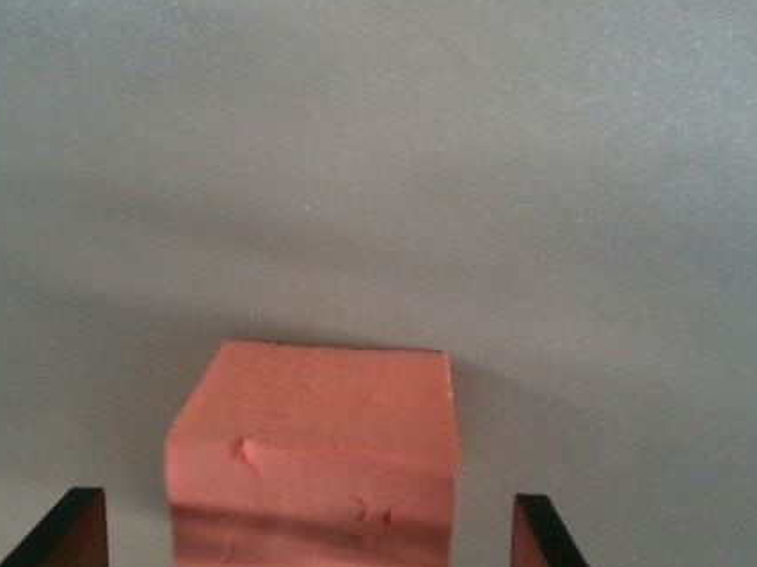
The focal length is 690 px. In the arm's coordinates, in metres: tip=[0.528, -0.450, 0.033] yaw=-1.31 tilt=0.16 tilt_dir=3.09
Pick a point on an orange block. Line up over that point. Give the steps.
Orange block: pixel (313, 525)
Spot straight below the gripper: (310, 532)
Offset right in the image ≈ 0.005 m
Offset up in the image ≈ 0.017 m
Image right, in the arm's axes = (cos(yaw), sin(yaw)) = (cos(-1.31), sin(-1.31)) = (0.258, -0.966)
Image up, in the arm's axes = (-sin(yaw), cos(yaw)) = (0.966, 0.258)
Move = offset right * image right + offset up * image up = 0.005 * (0.258, -0.966) + 0.017 * (0.966, 0.258) = (0.018, 0.000) m
Goal = tip + move = (0.528, -0.450) + (0.018, 0.000) = (0.546, -0.450) m
Length of the move = sqrt(0.018^2 + 0.000^2) = 0.018 m
Lined up before the move (within 0.02 m)? 0.018 < 0.02, so yes
